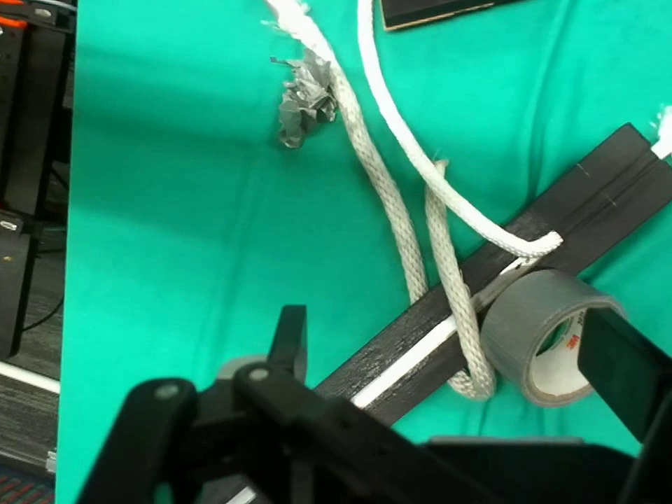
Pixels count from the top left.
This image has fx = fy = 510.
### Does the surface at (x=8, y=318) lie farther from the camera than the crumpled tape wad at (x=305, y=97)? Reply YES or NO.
YES

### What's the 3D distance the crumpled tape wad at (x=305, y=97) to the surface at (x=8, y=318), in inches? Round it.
Close to 18 in.

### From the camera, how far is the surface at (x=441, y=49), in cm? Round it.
Roughly 46 cm.

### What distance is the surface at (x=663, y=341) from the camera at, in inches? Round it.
Depth: 17 in.

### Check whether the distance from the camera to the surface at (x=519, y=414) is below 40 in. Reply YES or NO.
YES

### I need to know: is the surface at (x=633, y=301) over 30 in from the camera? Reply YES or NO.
NO

